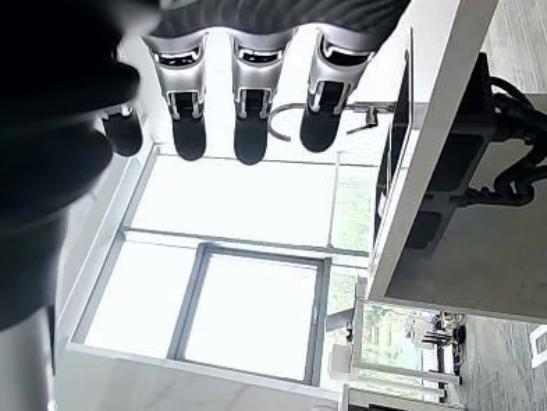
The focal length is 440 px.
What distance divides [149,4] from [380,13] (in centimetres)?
7.3

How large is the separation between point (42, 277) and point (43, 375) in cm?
5.3

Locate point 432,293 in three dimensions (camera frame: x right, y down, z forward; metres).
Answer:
(0.465, 0.262, 1.376)

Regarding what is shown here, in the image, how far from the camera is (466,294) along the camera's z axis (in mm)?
1369

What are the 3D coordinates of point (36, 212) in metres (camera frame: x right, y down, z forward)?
(-0.040, 0.001, 0.070)

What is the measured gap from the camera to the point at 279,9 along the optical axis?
5.67 inches

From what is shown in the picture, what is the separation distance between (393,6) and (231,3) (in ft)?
0.160

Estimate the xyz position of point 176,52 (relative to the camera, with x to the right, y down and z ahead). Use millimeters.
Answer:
(-31, -48, 136)

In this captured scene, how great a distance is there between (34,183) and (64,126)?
1.1 cm

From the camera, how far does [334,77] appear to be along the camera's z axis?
0.172 meters

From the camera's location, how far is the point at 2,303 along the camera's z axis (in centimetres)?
8.1

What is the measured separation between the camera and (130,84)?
7.7 centimetres

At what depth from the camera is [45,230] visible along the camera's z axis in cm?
7.6

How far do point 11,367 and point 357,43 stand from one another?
13.9 cm

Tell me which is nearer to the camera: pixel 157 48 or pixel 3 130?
pixel 3 130

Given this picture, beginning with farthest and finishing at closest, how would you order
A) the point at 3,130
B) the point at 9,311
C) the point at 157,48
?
the point at 157,48 → the point at 9,311 → the point at 3,130

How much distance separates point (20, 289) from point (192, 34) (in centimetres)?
10.4

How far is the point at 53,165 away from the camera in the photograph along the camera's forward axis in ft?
0.227

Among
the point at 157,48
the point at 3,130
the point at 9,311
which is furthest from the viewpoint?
the point at 157,48

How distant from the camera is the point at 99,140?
76mm

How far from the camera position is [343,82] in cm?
17.9

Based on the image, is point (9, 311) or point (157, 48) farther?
point (157, 48)
